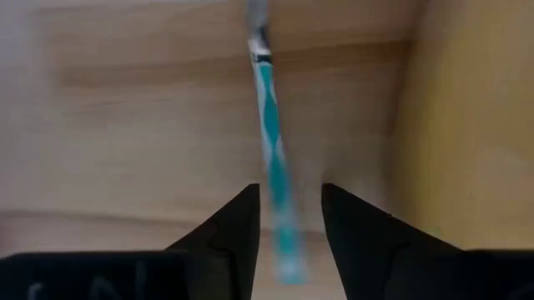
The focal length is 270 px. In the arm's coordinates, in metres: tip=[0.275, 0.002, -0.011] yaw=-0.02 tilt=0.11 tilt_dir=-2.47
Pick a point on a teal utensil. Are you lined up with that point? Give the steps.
Teal utensil: at (274, 170)
Going straight down, the gripper lands at: (293, 188)
Gap right in the picture ≈ -0.009 m
Gap up in the picture ≈ 0.008 m
Picture right, in the arm's axes = (cos(yaw), sin(yaw)) = (cos(-0.02), sin(-0.02)) = (1.000, -0.020)
Picture up, in the arm's axes = (-sin(yaw), cos(yaw)) = (0.020, 1.000)
Move = gap right × picture right + gap up × picture up = -0.009 × (1.000, -0.020) + 0.008 × (0.020, 1.000) = (-0.009, 0.008) m
New position = tip + move = (0.275, 0.002) + (-0.009, 0.008) = (0.266, 0.010) m
Distance to move = √((-0.009)² + 0.008²) = 0.012 m
Lined up (within 0.02 m)? 0.012 < 0.02, so yes
